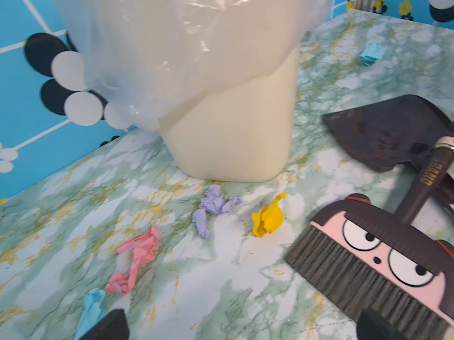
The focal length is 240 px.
If a cursor that belongs on the brush handle seen at (x=448, y=146) sat on the hand brush seen at (x=367, y=259) instead, which way would it be off, right or left?
Answer: Left
Which way should the camera pan to push the brush handle seen at (x=448, y=146) out of the frame as quickly as possible: right or left?
Answer: Left
